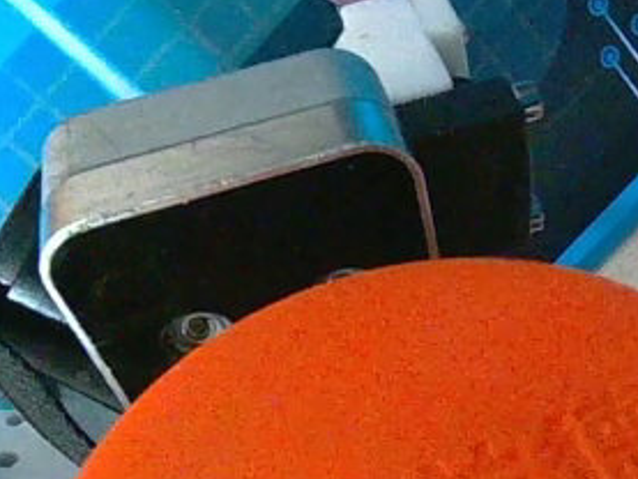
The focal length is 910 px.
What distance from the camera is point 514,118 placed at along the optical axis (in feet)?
0.370

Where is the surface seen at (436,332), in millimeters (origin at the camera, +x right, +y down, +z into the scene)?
(9, 7, 65)

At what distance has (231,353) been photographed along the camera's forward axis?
0.225 feet

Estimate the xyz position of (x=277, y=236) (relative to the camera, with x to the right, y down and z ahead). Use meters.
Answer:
(-0.004, 0.000, 0.103)

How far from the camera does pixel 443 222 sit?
0.395 feet

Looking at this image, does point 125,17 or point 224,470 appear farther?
point 125,17

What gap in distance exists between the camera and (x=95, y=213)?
9.8cm

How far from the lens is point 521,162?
0.116 metres

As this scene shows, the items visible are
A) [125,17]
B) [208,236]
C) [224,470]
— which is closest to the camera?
[224,470]

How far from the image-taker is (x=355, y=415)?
0.199ft

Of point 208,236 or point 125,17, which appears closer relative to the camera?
point 208,236

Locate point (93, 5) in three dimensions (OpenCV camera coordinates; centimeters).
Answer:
(-14.8, -15.5, 67.3)

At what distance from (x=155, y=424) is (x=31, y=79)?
64.9 centimetres

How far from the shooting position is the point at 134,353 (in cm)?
11.0

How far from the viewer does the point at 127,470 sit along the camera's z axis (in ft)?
0.204

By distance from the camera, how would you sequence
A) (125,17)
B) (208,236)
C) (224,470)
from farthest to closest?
(125,17) → (208,236) → (224,470)

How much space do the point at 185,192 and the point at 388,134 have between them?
0.072ft

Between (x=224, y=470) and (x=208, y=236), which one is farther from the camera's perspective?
(x=208, y=236)

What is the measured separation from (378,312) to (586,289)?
0.016m

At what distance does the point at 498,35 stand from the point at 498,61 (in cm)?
1.9

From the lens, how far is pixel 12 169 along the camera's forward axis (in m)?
0.688

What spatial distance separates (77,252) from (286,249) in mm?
22
